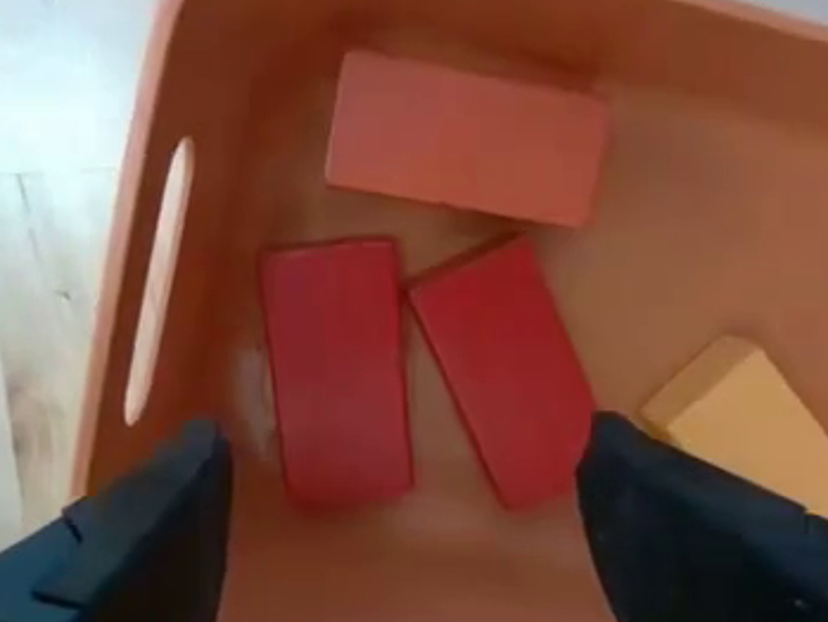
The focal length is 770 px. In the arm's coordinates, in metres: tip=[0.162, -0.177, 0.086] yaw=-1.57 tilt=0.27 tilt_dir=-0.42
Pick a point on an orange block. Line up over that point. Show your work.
Orange block: at (454, 138)
Going straight down, the gripper lands at: (341, 370)
Offset right in the image ≈ 0.025 m
Offset up in the image ≈ 0.053 m
Image right, in the arm's axes = (cos(yaw), sin(yaw)) = (cos(-1.57), sin(-1.57)) = (0.001, -1.000)
Image up, in the arm's axes = (-sin(yaw), cos(yaw)) = (1.000, 0.001)
Move = offset right × image right + offset up × image up = 0.025 × (0.001, -1.000) + 0.053 × (1.000, 0.001) = (0.053, -0.025) m
Goal = tip + move = (0.162, -0.177) + (0.053, -0.025) = (0.215, -0.202) m
Distance to move = √(0.053² + (-0.025)²) = 0.059 m
Already lined up (within 0.02 m)? 0.059 ≥ 0.02, so no
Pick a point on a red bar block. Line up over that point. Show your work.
Red bar block: at (328, 281)
Going straight down, the gripper lands at: (341, 370)
Offset right in the image ≈ -0.003 m
Offset up in the image ≈ 0.021 m
Image right, in the arm's axes = (cos(yaw), sin(yaw)) = (cos(-1.57), sin(-1.57)) = (0.001, -1.000)
Image up, in the arm's axes = (-sin(yaw), cos(yaw)) = (1.000, 0.001)
Move = offset right × image right + offset up × image up = -0.003 × (0.001, -1.000) + 0.021 × (1.000, 0.001) = (0.021, 0.003) m
Goal = tip + move = (0.162, -0.177) + (0.021, 0.003) = (0.183, -0.174) m
Distance to move = √(0.021² + 0.003²) = 0.021 m
Already lined up (within 0.02 m)? 0.021 ≥ 0.02, so no
